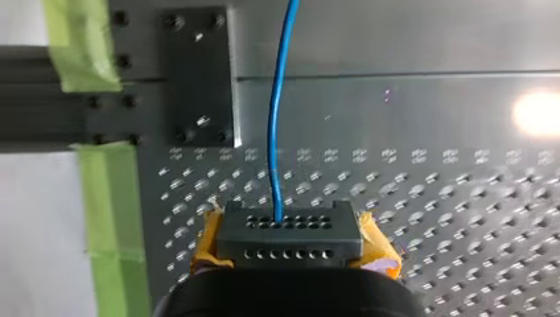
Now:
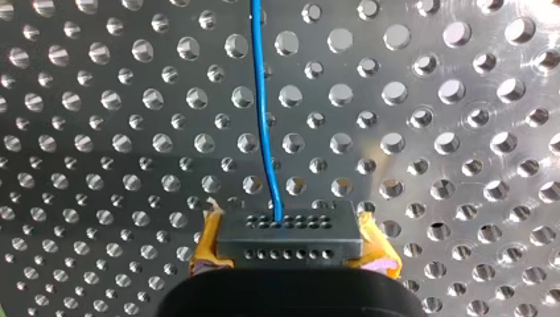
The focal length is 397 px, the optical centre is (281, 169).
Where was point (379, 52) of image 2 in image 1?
[434, 252]
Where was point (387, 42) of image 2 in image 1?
[438, 248]
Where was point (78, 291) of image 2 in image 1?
out of view
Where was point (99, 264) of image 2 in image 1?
out of view
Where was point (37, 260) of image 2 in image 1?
out of view
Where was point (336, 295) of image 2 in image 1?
on the gripper
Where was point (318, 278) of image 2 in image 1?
on the gripper
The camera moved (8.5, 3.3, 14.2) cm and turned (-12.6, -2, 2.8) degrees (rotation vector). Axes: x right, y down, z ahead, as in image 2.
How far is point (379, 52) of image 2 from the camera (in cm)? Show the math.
Same point in image 1: (434, 252)
Lens distortion: small
With the camera's turn undone = (434, 252) rotated by (12.6, 2, -2.8) degrees = (449, 156)
Parallax in y = 156 - 52 = 104 px
Pixels from centre = 156 - 169 = -13 px
Depth = (focal length * move down - pixels from centre * move ahead) / parallax = (397 * 3.3 - (-13) * 14.2) / 104 = (1310.1 - (-184.6)) / 104 = 1494.7 / 104 = 14.4 cm
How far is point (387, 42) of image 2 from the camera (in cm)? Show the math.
Same point in image 1: (438, 248)
Lens distortion: small
With the camera's turn undone = (438, 248) rotated by (12.6, 2, -2.8) degrees = (453, 152)
Parallax in y = 152 - 42 = 110 px
Pixels from centre = 152 - 169 = -17 px
Depth = (focal length * move down - pixels from centre * move ahead) / parallax = (397 * 3.3 - (-17) * 14.2) / 110 = (1310.1 - (-241.4)) / 110 = 1551.5 / 110 = 14.1 cm
